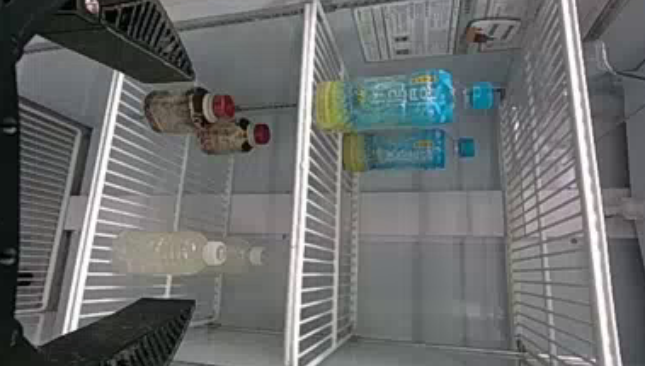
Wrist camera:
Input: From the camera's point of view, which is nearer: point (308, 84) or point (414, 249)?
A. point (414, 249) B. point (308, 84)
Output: B
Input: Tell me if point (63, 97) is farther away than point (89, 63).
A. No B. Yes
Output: B
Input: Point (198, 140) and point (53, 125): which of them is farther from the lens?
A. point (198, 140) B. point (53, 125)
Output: B
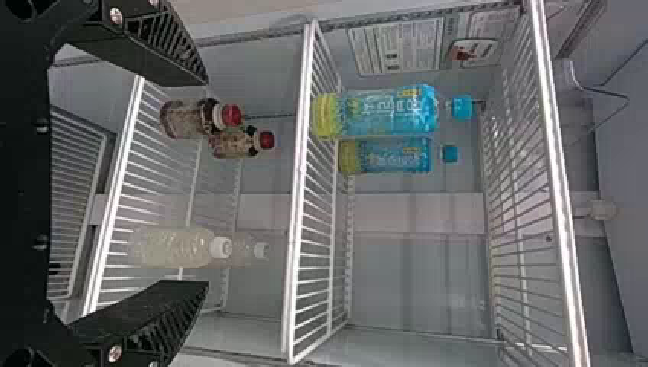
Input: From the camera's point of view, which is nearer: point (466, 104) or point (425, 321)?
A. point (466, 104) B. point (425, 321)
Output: A
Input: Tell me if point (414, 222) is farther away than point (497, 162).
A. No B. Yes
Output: B
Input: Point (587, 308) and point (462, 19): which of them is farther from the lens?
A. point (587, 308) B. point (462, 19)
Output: A
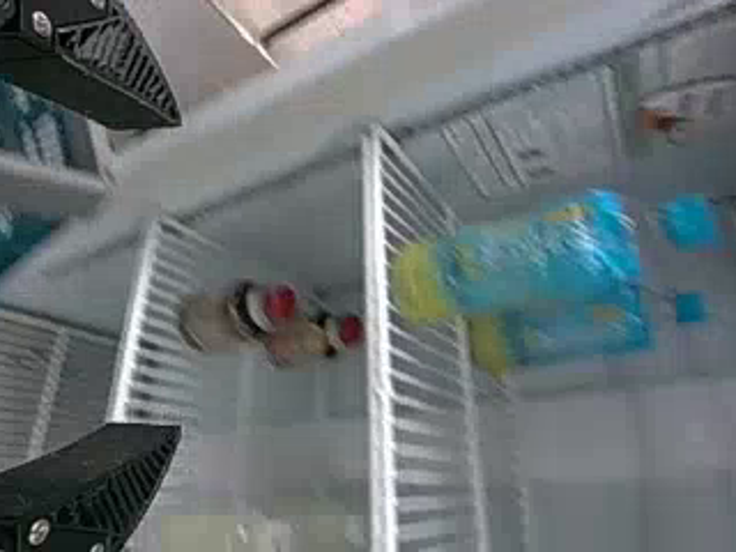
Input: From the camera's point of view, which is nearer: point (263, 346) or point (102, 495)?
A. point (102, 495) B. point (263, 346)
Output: A
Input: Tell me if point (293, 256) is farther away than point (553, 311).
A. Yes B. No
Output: A
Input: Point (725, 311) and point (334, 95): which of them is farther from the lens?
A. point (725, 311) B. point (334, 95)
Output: A
